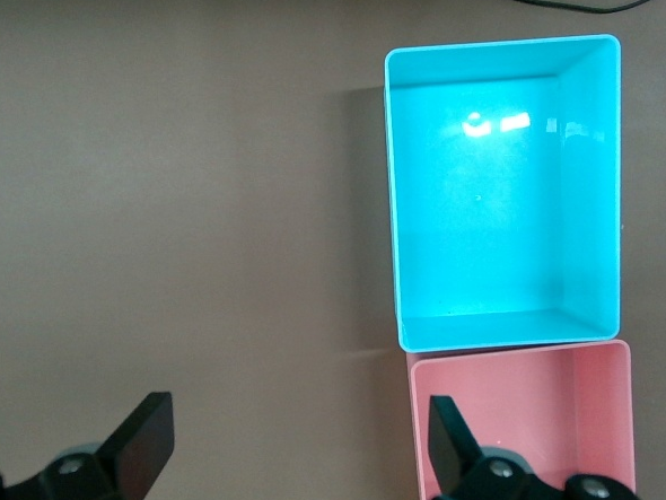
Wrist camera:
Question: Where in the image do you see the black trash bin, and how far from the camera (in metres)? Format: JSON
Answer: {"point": null, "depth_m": null}

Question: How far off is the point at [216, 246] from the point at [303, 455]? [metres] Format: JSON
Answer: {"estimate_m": 0.304}

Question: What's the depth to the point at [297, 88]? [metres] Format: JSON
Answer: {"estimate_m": 0.543}

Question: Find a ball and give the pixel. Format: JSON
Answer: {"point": null}

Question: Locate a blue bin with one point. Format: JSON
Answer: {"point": [393, 200]}

